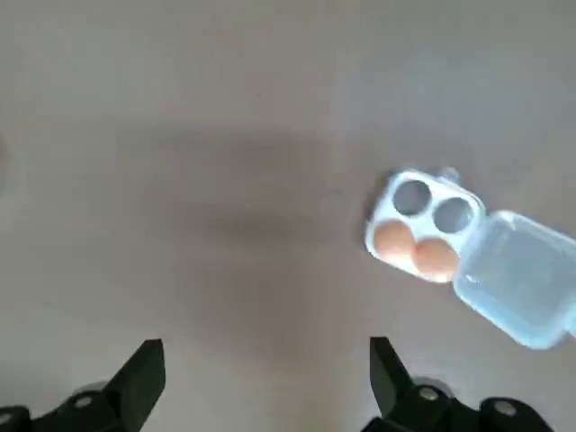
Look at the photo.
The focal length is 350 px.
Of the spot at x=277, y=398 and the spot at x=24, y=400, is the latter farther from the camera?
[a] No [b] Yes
[b]
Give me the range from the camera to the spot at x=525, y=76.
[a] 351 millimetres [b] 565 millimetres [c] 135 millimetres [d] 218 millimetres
[a]
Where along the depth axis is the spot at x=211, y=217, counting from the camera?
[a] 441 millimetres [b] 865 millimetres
[a]
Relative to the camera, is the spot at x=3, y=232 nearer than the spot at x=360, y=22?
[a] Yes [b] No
[b]
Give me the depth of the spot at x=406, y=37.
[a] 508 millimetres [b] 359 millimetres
[b]
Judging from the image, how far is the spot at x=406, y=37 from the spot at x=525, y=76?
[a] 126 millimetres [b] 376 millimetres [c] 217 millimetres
[a]
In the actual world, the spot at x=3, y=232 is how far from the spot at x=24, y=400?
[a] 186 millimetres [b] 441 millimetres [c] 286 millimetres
[c]
